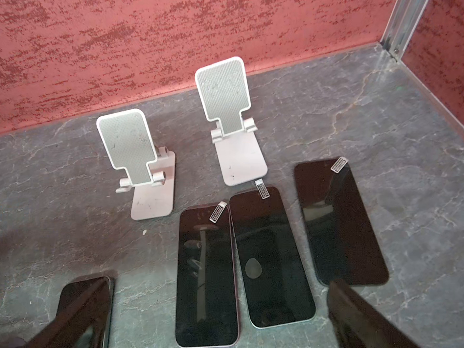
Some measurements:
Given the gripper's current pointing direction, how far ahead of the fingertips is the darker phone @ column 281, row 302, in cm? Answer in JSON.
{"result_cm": 9.0}

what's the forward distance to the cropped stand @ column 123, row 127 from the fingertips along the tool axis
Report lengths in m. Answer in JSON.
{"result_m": 0.212}

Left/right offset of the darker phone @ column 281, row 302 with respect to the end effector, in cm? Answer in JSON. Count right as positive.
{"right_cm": 7.0}

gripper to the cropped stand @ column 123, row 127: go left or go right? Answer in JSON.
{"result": "left"}

